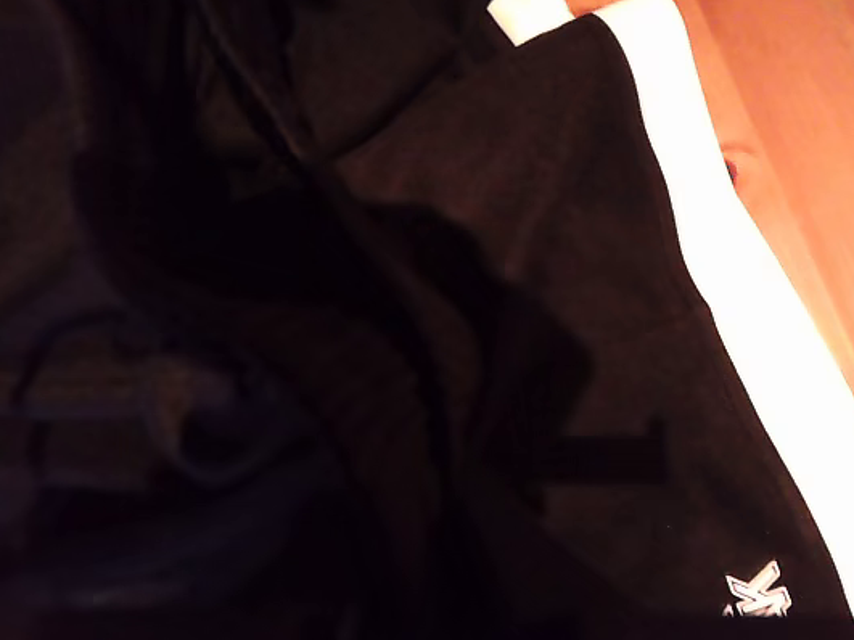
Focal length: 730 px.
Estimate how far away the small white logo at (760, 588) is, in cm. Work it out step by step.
True span ≈ 1.8 cm
Opposite edges: (729, 588), (785, 588)
Apparent span = 785 - 729 = 56 px
Distance = focal length · true span / apparent span = 730 · 1.8 / 56 = 23.5 cm
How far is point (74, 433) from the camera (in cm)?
22.1
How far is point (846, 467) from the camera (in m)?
0.26
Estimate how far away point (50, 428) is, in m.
0.22
